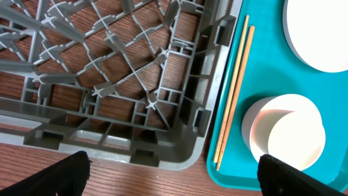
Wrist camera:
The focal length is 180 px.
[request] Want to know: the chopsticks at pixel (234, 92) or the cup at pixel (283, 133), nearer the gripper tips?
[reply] cup
